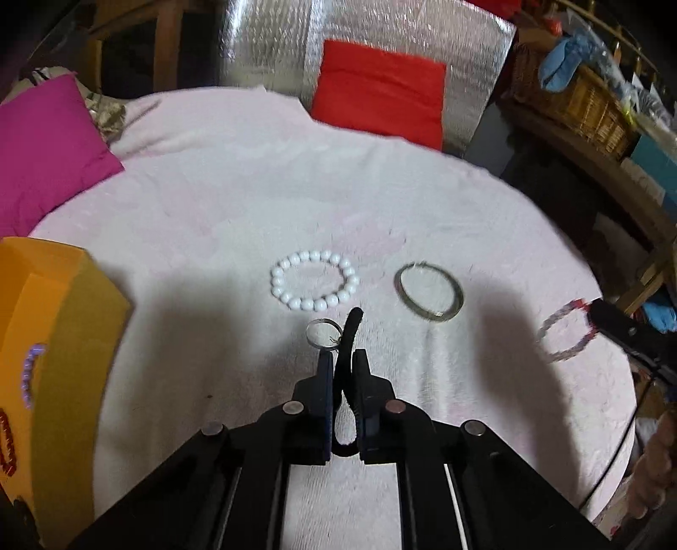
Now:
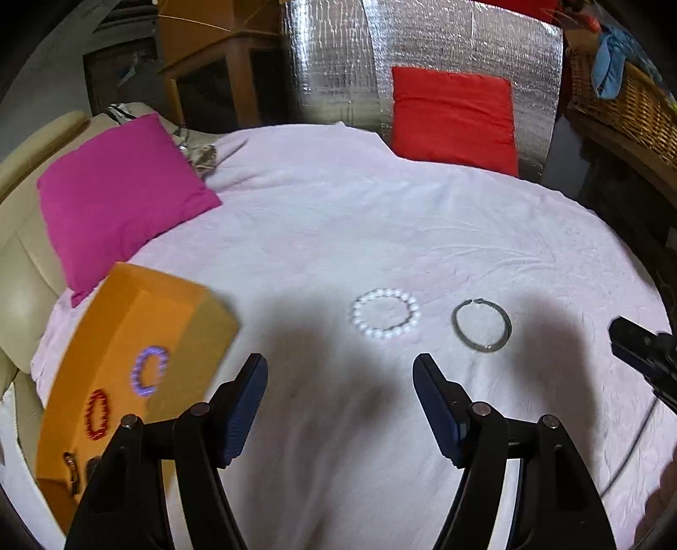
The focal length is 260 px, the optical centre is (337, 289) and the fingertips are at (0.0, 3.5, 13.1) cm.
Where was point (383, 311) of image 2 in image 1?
[311, 277]
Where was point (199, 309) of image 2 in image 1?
[75, 286]
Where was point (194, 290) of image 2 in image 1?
[68, 261]
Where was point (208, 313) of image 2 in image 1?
[87, 290]
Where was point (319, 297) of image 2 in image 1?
[229, 263]
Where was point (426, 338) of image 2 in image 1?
[368, 308]
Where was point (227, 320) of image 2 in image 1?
[115, 298]
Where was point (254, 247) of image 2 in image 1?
[153, 212]
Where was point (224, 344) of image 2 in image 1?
[116, 330]
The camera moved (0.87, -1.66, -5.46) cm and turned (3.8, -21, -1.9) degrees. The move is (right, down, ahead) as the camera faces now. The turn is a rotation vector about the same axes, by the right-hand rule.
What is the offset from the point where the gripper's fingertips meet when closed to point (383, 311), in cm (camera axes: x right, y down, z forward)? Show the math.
Match in image 1: (311, 277)
Lens distortion: small
Without the rotation = (311, 277) rotated by (-3.8, 21, 1.9) degrees = (408, 295)
Parallax in x = 408 - 383 = 25 px
Pixels from centre = 408 - 337 = 71 px
Depth = (focal length × move right - pixels from centre × move ahead) / parallax = (260 × 0.87 - 71 × (-5.46)) / 25 = (226.2 - (-387.66)) / 25 = 613.86 / 25 = 24.6 cm
Right of the camera = (x - centre x) × depth / focal length = (383 - 337) × 24.6 / 260 = 4.4 cm
Down from the camera = (y - centre y) × depth / focal length = (311 - 289) × 24.6 / 260 = 2.1 cm
Offset = (right, down, depth) - fingertips = (4.4, 2.1, 24.6) - (0.0, 3.5, 13.1) = (4.4, -1.4, 11.5) cm
Between the fingers? no
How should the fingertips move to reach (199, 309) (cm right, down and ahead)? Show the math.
Match in image 1: (75, 286)
Lens distortion: too large to triangulate
Estimated depth ≈ 18.1 cm
Right of the camera ≈ -10.7 cm
Down from the camera ≈ 1.5 cm
Offset = (right, down, depth) - fingertips = (-10.7, 1.5, 18.1) - (0.0, 3.5, 13.1) = (-10.7, -2.0, 5.0) cm
Between the fingers? no
